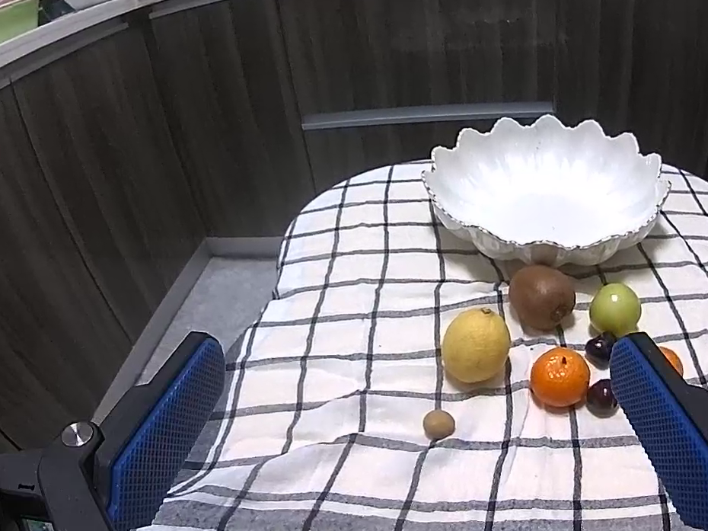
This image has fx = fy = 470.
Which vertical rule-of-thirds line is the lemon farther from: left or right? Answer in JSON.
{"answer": "left"}

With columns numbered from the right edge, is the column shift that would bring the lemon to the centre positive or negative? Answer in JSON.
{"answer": "positive"}

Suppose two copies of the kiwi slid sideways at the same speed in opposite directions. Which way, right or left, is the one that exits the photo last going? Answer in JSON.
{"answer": "left"}

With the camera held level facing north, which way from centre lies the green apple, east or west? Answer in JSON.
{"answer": "east"}

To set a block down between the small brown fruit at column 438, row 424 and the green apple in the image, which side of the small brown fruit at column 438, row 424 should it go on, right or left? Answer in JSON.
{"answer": "right"}

